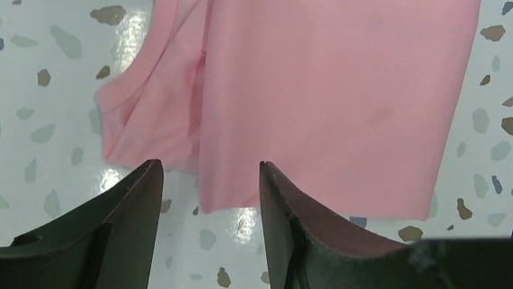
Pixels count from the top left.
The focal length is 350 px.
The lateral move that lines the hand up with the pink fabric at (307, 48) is 2.3 in to the right.
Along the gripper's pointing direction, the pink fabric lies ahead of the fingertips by 3.7 in.
